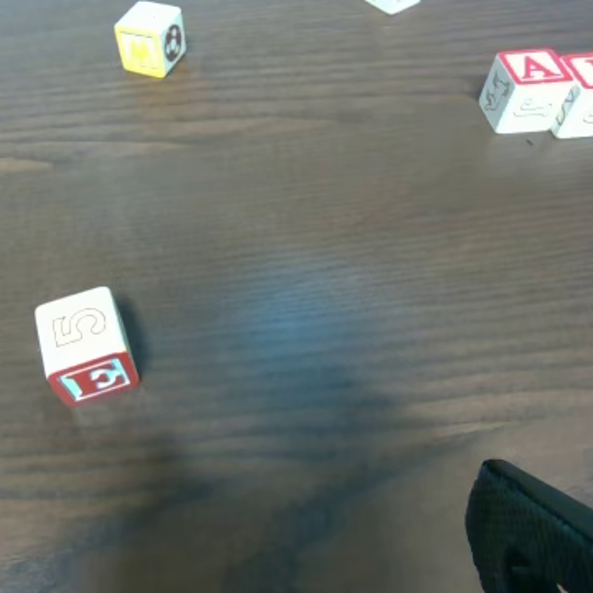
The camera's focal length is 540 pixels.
Input: how far should the hand go to the side and up or down to be in front of the block at pixel [524, 83]
A: right 15.3 cm / down 5.2 cm
B: left 15.3 cm / down 5.2 cm
C: left 15.3 cm / up 5.2 cm
D: right 15.3 cm / up 5.2 cm
Output: D: right 15.3 cm / up 5.2 cm
Input: Please estimate how far the block at pixel [524, 83] lies ahead of the gripper tips along its pointing axis.
A: 12.2 cm
B: 21.4 cm
Output: B: 21.4 cm
